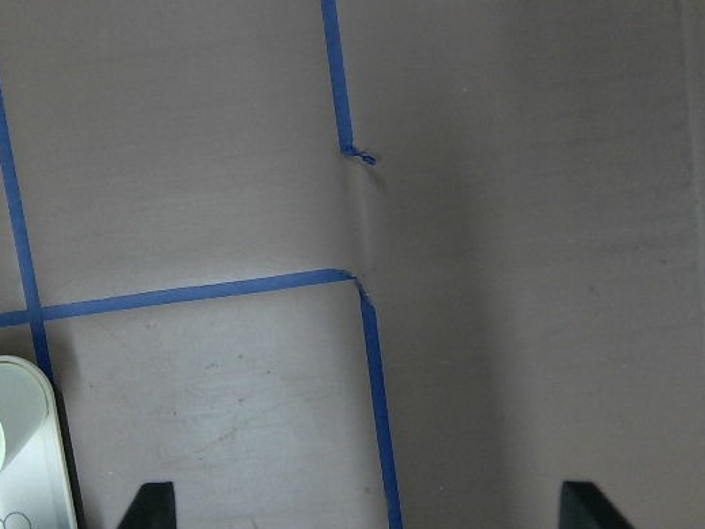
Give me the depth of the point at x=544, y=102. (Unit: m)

0.441

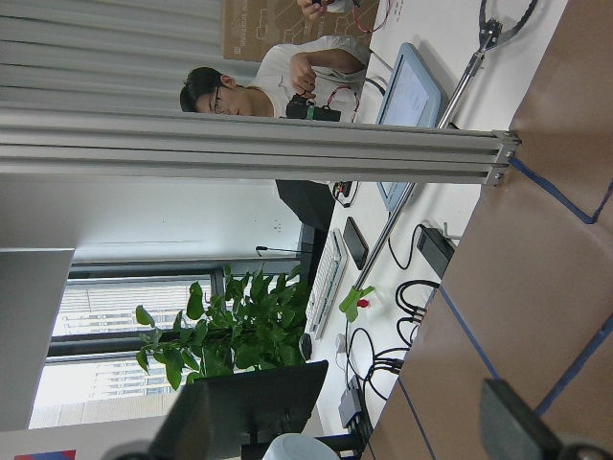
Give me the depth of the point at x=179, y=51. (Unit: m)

3.063

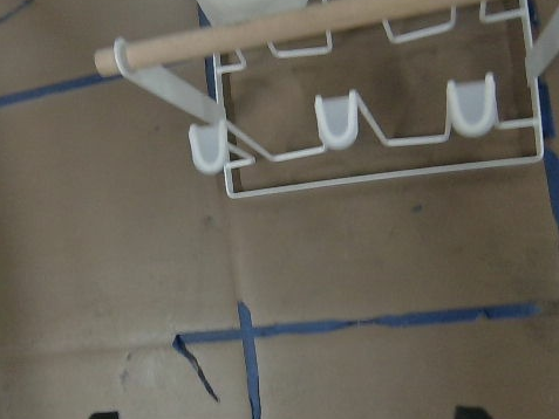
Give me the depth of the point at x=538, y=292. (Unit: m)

0.393

